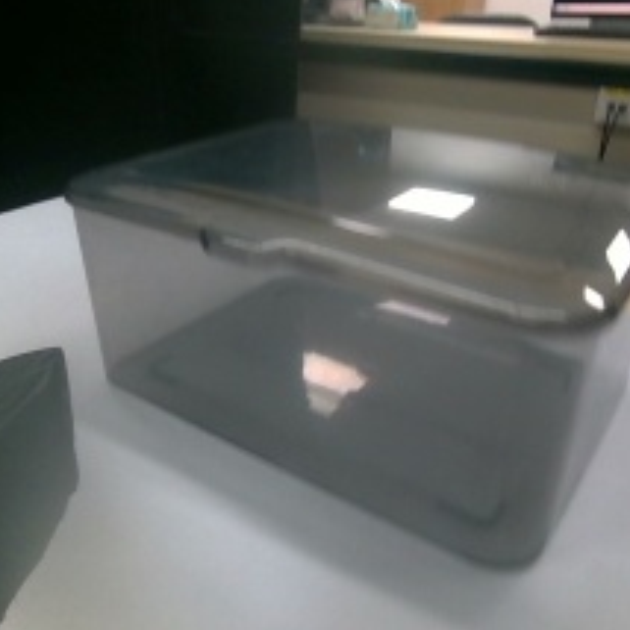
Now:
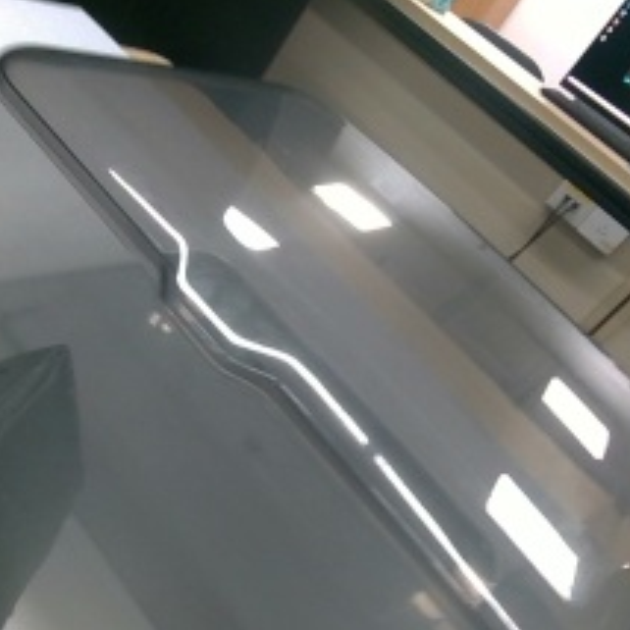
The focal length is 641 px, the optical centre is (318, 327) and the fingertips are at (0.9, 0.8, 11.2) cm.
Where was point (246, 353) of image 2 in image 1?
[269, 251]
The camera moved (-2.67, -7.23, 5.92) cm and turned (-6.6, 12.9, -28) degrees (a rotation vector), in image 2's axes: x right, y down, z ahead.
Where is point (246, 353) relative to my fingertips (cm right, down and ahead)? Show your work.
Match in image 1: (269, 251)
Lens distortion: small
Without the rotation = (269, 251) rotated by (6.6, -12.9, 28) degrees = (185, 122)
Shift in y = 122 - 353 = -231 px
Pixels from centre = 122 - 327 = -205 px
Depth = (focal length · move down - pixels from centre · move ahead) / shift = (641 · (-7.23) - (-205) · 5.92) / (-231) = (-4634.43 - (-1213.6)) / (-231) = -3420.83 / (-231) = 14.8 cm
Right of the camera = (x - centre x) · depth / focal length = (246 - 318) · 14.8 / 641 = -1.7 cm
Down from the camera = (y - centre y) · depth / focal length = (353 - 327) · 14.8 / 641 = 0.6 cm
Offset = (right, down, depth) - fingertips = (-1.7, 0.6, 14.8) - (0.9, 0.8, 11.2) = (-2.6, -0.2, 3.6) cm
Between the fingers? no
